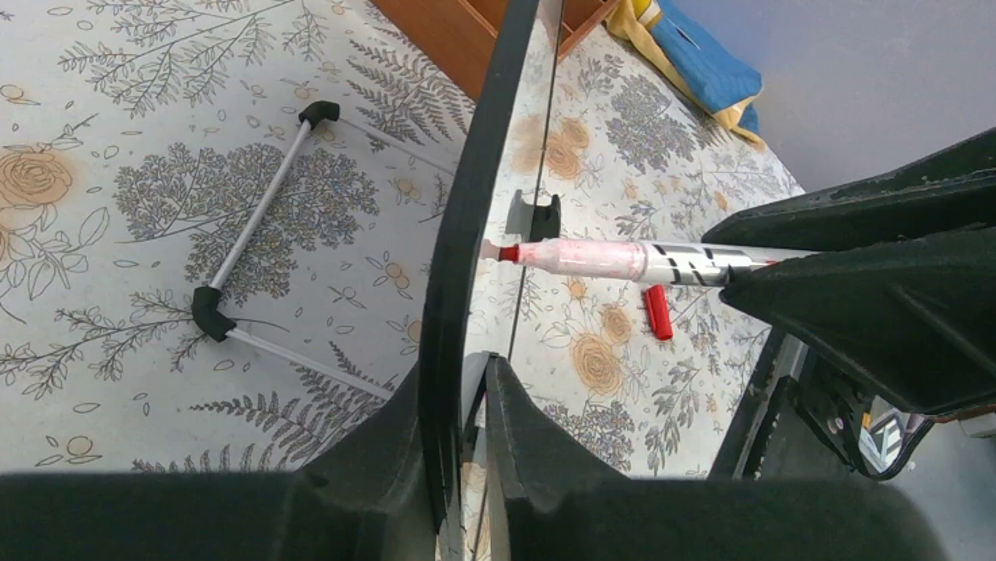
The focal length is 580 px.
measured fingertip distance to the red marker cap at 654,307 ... 30.2 cm
